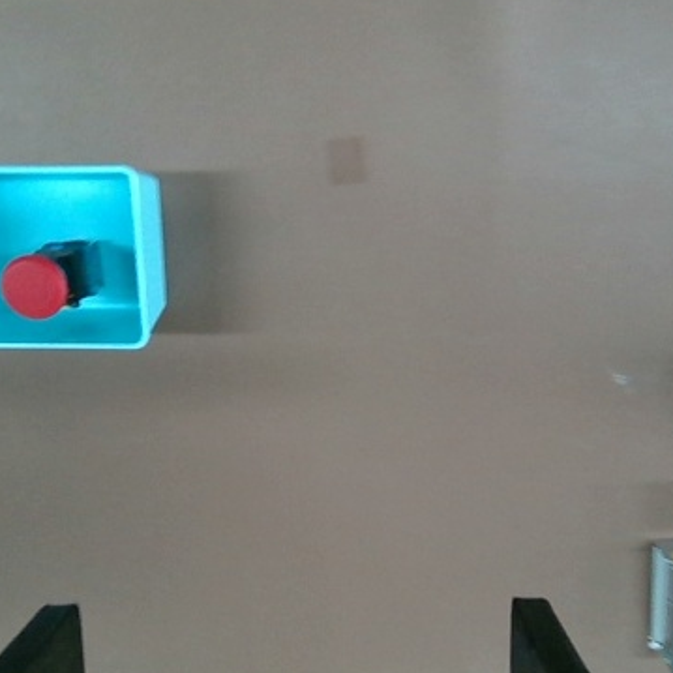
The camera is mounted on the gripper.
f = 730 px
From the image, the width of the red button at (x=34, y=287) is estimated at 3.9 centimeters.
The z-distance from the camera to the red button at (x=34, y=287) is 42.8 centimeters.
